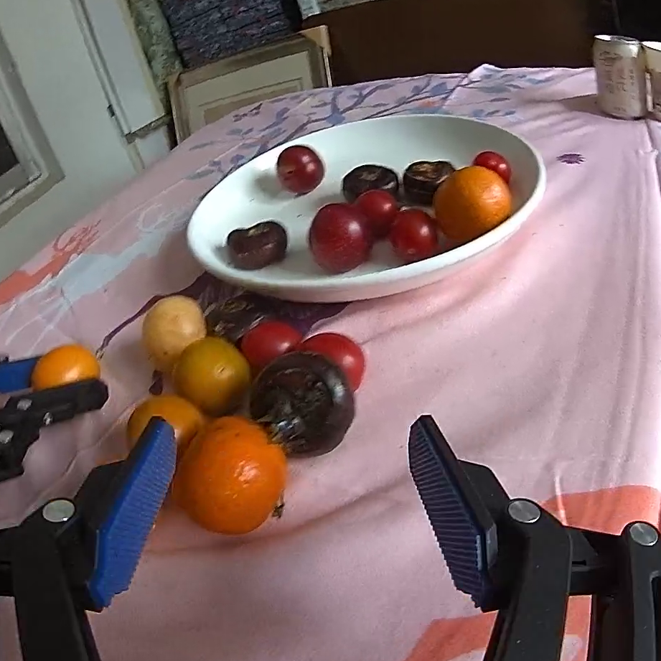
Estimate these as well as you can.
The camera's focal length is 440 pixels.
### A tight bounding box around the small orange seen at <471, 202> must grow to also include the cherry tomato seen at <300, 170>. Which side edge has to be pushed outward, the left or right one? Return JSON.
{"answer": "left"}

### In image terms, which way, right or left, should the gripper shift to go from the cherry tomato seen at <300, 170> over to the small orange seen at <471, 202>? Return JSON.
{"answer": "right"}

